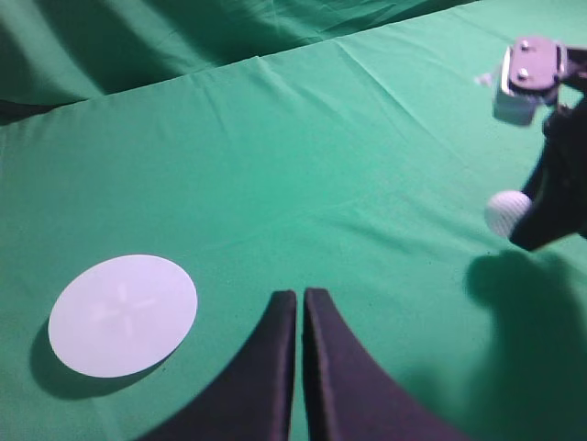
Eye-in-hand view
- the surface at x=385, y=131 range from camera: 0.547 metres.
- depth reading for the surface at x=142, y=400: 0.336 metres.
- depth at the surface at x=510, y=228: 0.354 metres.
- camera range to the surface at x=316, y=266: 0.409 metres.
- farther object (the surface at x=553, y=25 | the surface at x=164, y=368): The surface at x=553, y=25.
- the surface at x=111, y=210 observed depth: 0.490 metres.
